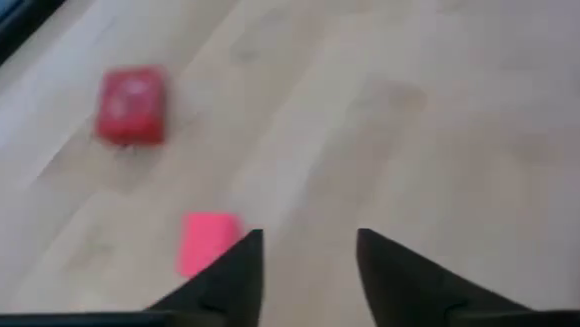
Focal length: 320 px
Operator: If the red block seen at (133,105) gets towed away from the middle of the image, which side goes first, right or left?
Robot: left
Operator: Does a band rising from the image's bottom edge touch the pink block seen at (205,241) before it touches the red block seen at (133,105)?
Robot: yes
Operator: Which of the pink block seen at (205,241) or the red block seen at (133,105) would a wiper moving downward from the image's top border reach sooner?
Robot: the red block
